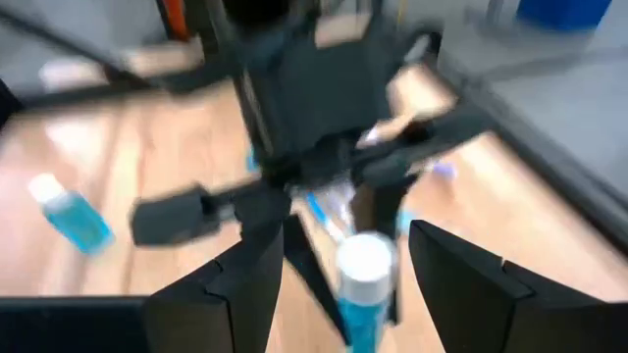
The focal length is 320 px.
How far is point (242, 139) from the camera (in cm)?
47.6
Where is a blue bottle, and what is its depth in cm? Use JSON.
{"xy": [73, 216], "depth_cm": 31.9}
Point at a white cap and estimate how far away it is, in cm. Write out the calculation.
Pixel: (367, 255)
Edge pixels: (366, 232), (366, 304)
Size in the image = 304 - 232 = 72 px
Physical size: about 2.9 cm
Distance from the camera = focal length * physical size / size in the image = 320 * 2.9 / 72 = 12.9 cm
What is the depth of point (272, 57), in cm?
10.2
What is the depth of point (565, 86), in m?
2.07
